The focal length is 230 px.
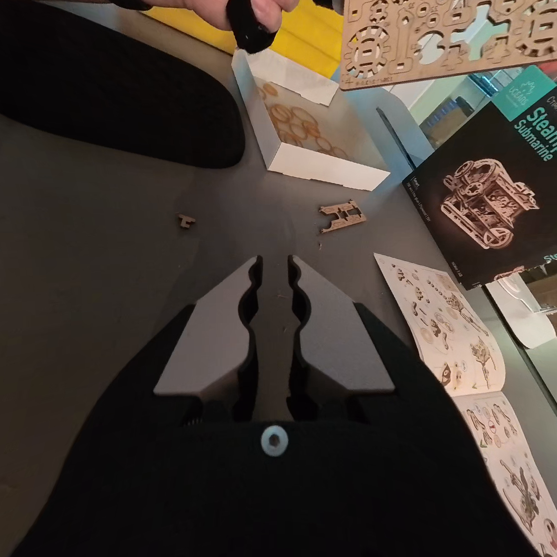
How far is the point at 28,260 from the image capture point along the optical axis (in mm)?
120

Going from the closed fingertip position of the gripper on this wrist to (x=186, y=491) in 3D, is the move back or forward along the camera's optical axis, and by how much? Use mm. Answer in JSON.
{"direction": "back", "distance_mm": 110}

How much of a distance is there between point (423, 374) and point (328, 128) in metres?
0.382

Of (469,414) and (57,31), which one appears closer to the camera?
(57,31)

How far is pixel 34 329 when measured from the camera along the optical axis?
4.33 inches

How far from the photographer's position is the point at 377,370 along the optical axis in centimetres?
6.9

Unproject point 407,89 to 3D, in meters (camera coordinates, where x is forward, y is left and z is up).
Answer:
(2.661, -1.472, 2.149)

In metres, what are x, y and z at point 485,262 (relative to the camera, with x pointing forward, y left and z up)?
(0.298, -0.264, 0.020)

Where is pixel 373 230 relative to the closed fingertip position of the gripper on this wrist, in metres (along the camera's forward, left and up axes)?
(0.133, -0.118, 0.046)

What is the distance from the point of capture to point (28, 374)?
0.337 feet

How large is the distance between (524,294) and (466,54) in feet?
1.405

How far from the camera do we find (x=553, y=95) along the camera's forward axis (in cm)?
24.3

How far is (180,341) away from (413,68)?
8.54 inches

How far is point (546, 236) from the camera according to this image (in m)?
0.251

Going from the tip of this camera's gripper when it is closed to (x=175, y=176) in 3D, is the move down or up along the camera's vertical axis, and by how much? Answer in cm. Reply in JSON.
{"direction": "up", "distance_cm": 6.8}

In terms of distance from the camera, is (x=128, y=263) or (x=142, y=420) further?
(x=128, y=263)

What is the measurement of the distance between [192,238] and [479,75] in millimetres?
4009

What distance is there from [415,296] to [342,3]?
0.840 ft

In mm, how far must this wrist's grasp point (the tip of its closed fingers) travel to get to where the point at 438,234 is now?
311

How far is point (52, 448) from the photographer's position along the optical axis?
0.097 meters

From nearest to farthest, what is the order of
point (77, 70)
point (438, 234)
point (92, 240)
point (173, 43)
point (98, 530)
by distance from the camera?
point (98, 530), point (92, 240), point (77, 70), point (173, 43), point (438, 234)

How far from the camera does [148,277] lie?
0.471ft

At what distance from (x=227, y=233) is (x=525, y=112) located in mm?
357

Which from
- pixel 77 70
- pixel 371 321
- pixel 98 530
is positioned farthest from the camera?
pixel 77 70

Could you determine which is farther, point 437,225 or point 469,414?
point 437,225

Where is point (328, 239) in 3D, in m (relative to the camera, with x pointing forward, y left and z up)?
(0.240, -0.051, 0.040)

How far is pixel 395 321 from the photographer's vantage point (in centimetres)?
23.0
